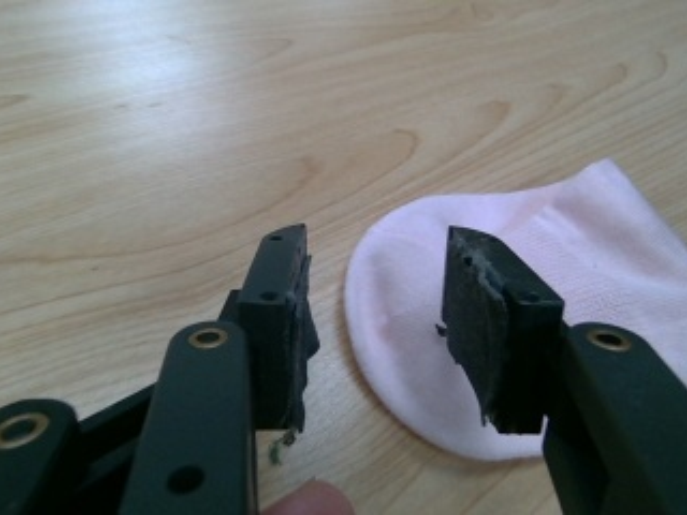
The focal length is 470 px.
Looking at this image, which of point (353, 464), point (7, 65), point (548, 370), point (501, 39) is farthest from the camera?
point (501, 39)

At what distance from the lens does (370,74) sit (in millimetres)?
187

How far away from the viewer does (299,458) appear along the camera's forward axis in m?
0.10

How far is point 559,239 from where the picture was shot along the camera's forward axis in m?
0.16

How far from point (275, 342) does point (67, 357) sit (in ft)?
0.21

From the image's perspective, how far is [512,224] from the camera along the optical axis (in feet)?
0.50

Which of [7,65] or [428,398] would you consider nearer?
[428,398]

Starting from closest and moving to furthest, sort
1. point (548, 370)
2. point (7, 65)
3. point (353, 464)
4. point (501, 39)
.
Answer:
point (548, 370) → point (353, 464) → point (7, 65) → point (501, 39)

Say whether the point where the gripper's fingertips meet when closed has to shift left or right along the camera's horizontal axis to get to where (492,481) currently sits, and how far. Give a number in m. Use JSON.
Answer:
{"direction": "right", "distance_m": 0.028}

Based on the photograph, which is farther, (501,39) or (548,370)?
(501,39)

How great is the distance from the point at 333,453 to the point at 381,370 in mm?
23

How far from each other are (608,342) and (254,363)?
0.05 m

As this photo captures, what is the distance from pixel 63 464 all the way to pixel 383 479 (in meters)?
0.07

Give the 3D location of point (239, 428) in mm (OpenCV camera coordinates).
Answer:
(-12, 20, 55)

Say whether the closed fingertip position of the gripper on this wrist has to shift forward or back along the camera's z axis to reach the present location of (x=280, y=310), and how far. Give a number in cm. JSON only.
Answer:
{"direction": "back", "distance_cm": 4.1}

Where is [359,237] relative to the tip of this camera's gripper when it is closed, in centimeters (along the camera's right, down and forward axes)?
(-0.2, -1.3, 2.9)

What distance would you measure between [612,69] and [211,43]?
0.19 meters

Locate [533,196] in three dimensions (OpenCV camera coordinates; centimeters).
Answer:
(6.7, -2.1, 16.5)

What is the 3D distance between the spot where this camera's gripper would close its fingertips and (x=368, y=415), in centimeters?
3.2

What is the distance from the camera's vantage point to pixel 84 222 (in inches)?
4.89

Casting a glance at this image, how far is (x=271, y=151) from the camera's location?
0.502 feet

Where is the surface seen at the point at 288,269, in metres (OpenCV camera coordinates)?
(-0.010, 0.002, 0.081)

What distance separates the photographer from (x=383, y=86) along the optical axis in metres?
0.18

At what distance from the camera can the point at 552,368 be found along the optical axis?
0.07m

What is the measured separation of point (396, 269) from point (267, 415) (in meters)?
0.07

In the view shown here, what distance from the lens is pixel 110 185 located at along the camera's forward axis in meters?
0.13

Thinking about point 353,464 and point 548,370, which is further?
point 353,464
